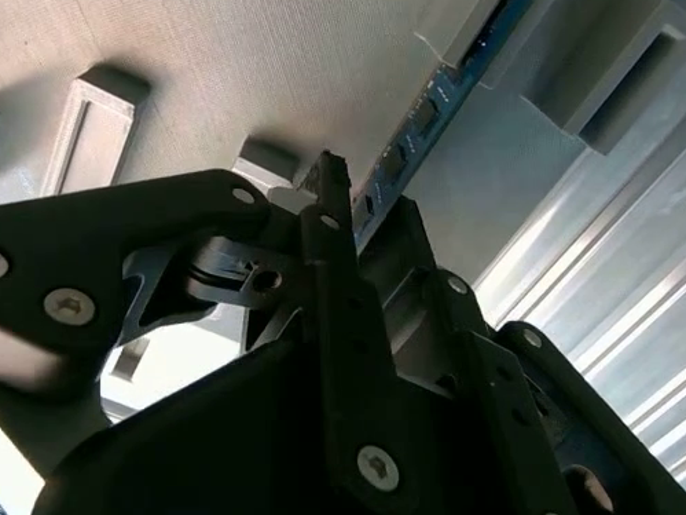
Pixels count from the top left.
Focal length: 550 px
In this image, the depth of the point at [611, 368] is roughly 22.1cm.
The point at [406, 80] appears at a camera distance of 15.0cm.
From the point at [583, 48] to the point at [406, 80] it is 4.6cm.
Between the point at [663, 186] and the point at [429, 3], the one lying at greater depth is the point at [663, 186].
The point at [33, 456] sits 6.3cm from the camera.
